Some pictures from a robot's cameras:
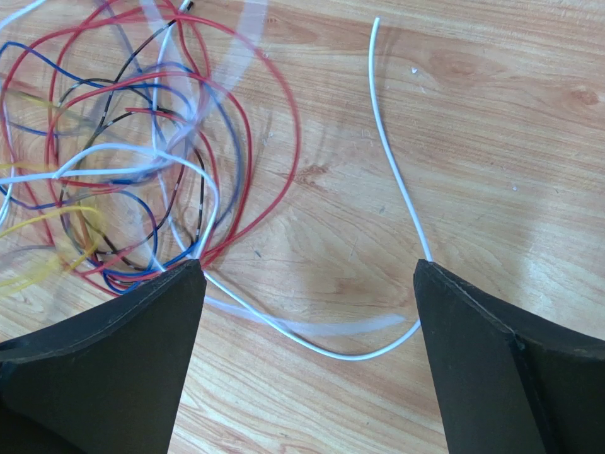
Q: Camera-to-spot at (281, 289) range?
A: about 19.3 centimeters
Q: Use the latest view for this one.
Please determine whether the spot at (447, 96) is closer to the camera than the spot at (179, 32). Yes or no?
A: yes
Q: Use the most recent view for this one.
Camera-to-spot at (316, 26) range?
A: about 18.1 centimeters
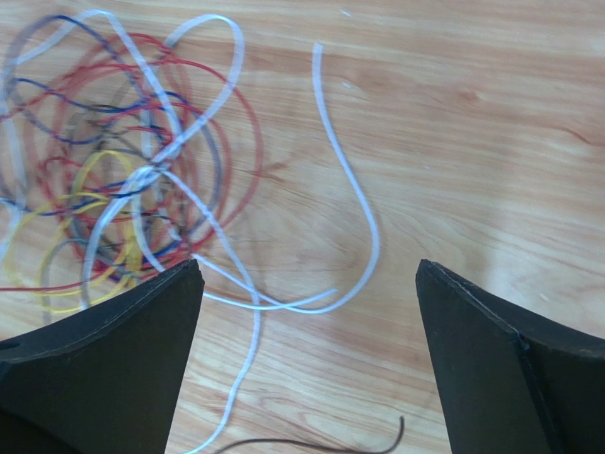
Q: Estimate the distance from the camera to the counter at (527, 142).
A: about 19.4 centimeters
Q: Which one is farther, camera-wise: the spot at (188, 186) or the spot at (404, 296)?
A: the spot at (188, 186)
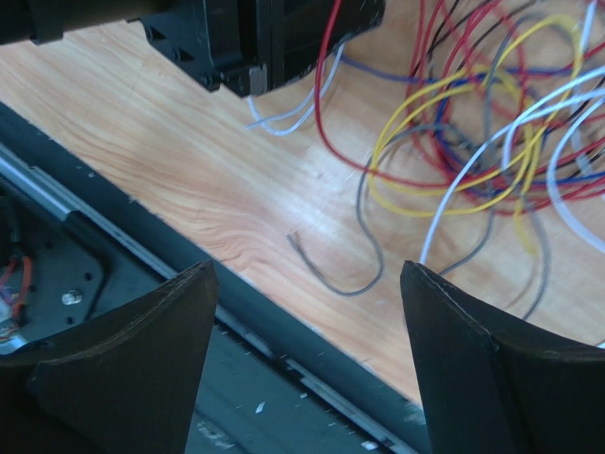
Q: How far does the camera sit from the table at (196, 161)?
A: about 25.4 centimeters
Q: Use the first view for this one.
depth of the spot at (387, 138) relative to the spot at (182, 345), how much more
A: about 4.6 centimeters
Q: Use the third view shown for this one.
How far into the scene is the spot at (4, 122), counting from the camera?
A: about 30.6 centimeters
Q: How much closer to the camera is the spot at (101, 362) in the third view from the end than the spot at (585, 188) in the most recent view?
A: 10.7 centimeters
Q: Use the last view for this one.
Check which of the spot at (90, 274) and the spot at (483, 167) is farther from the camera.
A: the spot at (90, 274)
